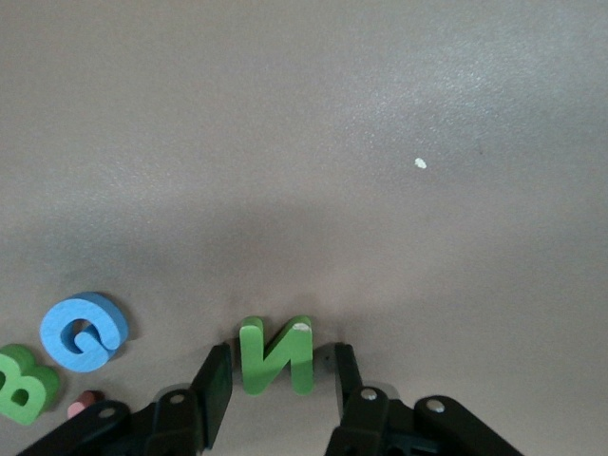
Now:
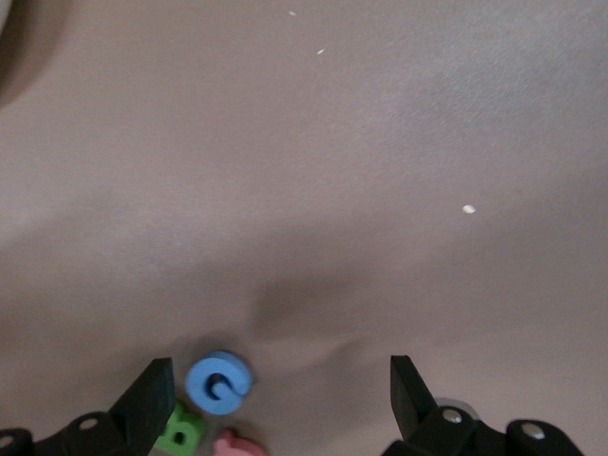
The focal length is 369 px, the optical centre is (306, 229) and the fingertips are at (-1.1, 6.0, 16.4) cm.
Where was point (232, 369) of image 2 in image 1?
[103, 317]
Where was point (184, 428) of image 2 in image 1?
[29, 385]
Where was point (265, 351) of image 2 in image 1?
[151, 300]
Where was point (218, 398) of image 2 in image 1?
[81, 351]
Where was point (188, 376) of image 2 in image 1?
[46, 319]
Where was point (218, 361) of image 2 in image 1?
[88, 304]
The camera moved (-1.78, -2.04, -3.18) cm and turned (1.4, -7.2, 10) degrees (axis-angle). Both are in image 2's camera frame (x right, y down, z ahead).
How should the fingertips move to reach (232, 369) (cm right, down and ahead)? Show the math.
In image 1: (103, 317)
Lens distortion: small
Corrected for the turn = (103, 317) rotated by (-1.4, 7.2, -10) degrees = (176, 350)
Parallax in x = 176 - 232 = -56 px
Pixels from centre = 176 - 306 = -130 px
Depth = (focal length × move right - pixels from centre × move ahead) / parallax = (369 × (-1.78) - (-130) × (-3.18)) / (-56) = (-656.82 - 413.4) / (-56) = -1070.22 / (-56) = 19.1 cm
Right of the camera = (x - centre x) × depth / focal length = (232 - 306) × 19.1 / 369 = -3.8 cm
Down from the camera = (y - centre y) × depth / focal length = (369 - 229) × 19.1 / 369 = 7.2 cm
From the fingertips = (right, down, depth) - fingertips = (-3.8, 7.2, 19.1) - (-1.1, 6.0, 16.4) = (-2.7, 1.2, 2.7) cm
Would the fingertips close on that exact spot? no
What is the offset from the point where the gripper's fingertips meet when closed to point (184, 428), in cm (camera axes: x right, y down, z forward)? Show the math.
In image 1: (29, 385)
Lens distortion: small
Corrected for the turn = (29, 385) rotated by (-1.4, 7.2, -10) degrees = (122, 423)
Parallax in x = 122 - 184 = -62 px
Pixels from centre = 122 - 306 = -184 px
Depth = (focal length × move right - pixels from centre × move ahead) / parallax = (369 × (-1.78) - (-184) × (-3.18)) / (-62) = (-656.82 - 585.12) / (-62) = -1241.94 / (-62) = 20.0 cm
Right of the camera = (x - centre x) × depth / focal length = (184 - 306) × 20.0 / 369 = -6.6 cm
Down from the camera = (y - centre y) × depth / focal length = (428 - 229) × 20.0 / 369 = 10.8 cm
From the fingertips = (right, down, depth) - fingertips = (-6.6, 10.8, 20.0) - (-1.1, 6.0, 16.4) = (-5.5, 4.8, 3.6) cm
Would the fingertips close on that exact spot? no
